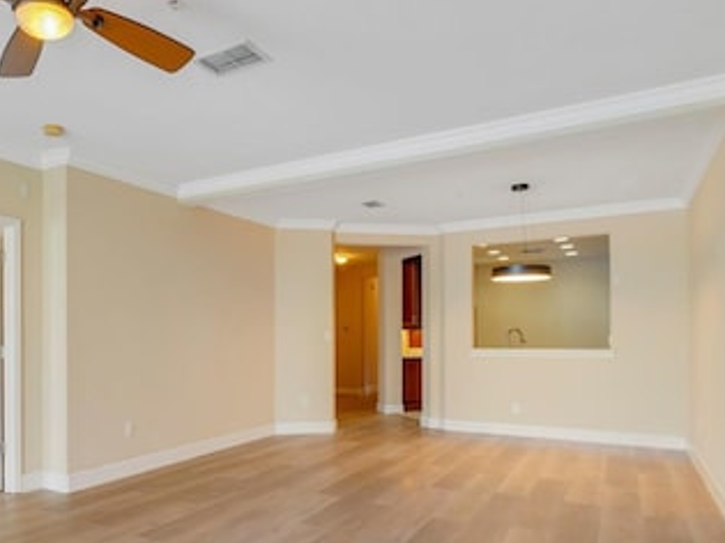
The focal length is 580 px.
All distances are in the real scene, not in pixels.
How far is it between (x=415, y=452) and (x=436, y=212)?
2.73 meters

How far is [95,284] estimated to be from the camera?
4399 millimetres

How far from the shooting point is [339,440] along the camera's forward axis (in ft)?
21.6

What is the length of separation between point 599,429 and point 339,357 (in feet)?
18.7

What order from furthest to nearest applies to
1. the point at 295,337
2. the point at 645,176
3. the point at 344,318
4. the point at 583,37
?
the point at 344,318
the point at 295,337
the point at 645,176
the point at 583,37

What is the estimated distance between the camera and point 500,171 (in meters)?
5.50

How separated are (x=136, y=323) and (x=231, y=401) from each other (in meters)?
1.69

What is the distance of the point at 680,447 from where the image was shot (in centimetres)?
678

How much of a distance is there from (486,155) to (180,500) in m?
3.43

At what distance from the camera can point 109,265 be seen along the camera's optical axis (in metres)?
4.56

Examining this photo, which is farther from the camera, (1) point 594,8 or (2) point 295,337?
(2) point 295,337

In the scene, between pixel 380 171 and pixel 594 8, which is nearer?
pixel 594 8

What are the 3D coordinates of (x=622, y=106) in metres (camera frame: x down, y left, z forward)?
(-0.93, -1.46, 4.18)

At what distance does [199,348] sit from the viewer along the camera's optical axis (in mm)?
5608

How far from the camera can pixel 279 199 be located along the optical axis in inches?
235

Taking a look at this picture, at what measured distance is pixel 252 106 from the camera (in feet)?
12.4

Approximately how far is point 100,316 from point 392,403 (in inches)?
221

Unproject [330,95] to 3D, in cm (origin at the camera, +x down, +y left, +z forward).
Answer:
(-104, 25, 373)

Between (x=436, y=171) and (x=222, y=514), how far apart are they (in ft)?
10.8

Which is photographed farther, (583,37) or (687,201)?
(687,201)

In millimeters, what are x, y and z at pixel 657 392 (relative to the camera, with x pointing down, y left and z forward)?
(1357, -2959, 6962)

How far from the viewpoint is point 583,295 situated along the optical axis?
35.9ft

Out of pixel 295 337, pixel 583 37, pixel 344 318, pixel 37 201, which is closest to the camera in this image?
pixel 583 37
